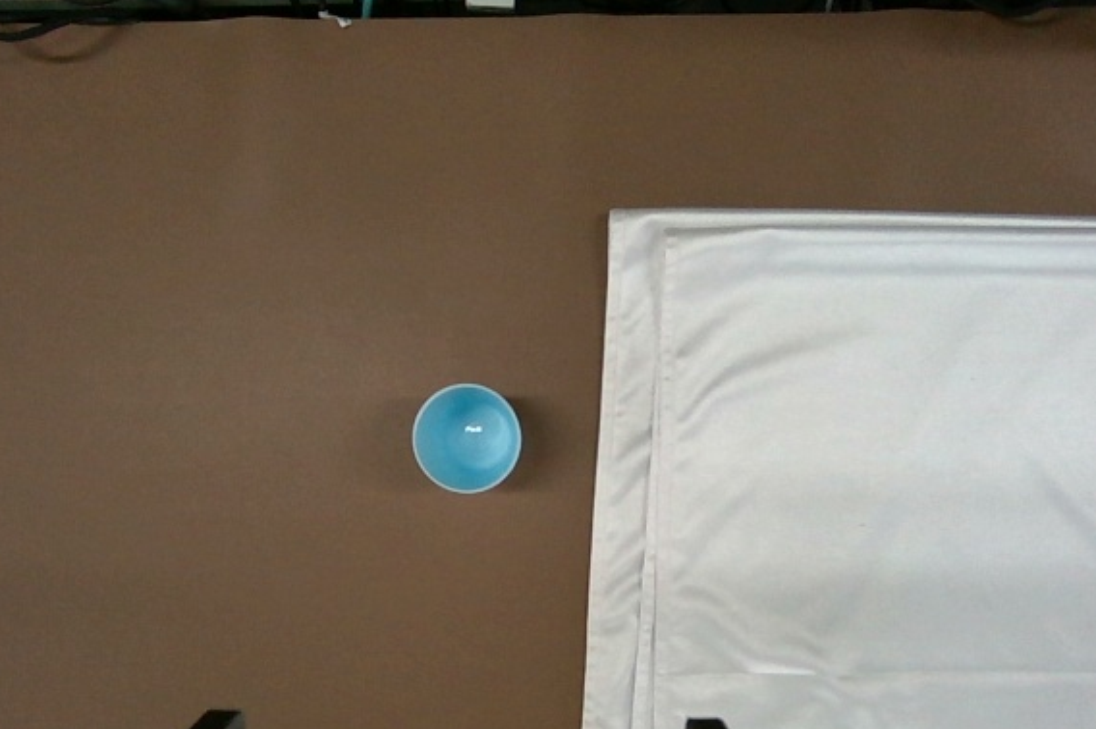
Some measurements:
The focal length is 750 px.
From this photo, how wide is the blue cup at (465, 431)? 3.2 inches
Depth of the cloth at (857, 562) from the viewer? 23.2 inches
